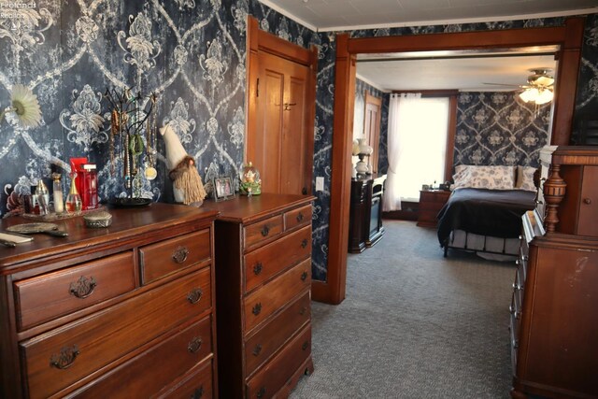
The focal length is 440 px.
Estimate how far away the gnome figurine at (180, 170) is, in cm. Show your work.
Endpoints: (166, 124), (193, 205)
True size ≈ 42.2 cm
Apparent size = sqrt((193 - 166)^2 + (205 - 124)^2) = 85 px
Distance = focal length * true size / apparent size = 440 * 42.2 / 85 = 218.4 cm
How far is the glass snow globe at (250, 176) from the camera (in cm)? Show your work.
Endpoints: (251, 161), (249, 195)
True size ≈ 20.8 cm
Apparent size = sqrt((251 - 249)^2 + (195 - 161)^2) = 34 px
Distance = focal length * true size / apparent size = 440 * 20.8 / 34 = 269.2 cm
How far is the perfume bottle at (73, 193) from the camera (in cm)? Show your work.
Endpoints: (73, 174), (73, 212)
True size ≈ 14.3 cm
Apparent size = 212 - 174 = 38 px
Distance = focal length * true size / apparent size = 440 * 14.3 / 38 = 165.6 cm
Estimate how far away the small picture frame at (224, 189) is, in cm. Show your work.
Endpoints: (223, 176), (223, 200)
True size ≈ 13.6 cm
Apparent size = 200 - 176 = 24 px
Distance = focal length * true size / apparent size = 440 * 13.6 / 24 = 249.3 cm
